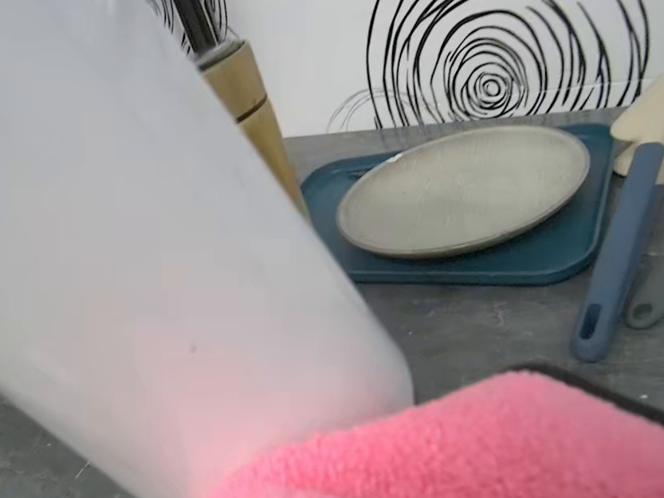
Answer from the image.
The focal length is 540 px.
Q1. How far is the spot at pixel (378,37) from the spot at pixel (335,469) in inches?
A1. ~29.0 in

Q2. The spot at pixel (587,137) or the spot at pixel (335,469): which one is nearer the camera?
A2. The spot at pixel (335,469)

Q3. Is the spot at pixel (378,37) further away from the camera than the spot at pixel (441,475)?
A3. Yes

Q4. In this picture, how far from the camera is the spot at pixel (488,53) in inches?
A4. ~26.8 in

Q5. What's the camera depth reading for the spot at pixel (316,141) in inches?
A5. ~32.3 in

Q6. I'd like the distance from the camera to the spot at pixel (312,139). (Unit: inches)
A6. ~33.0 in

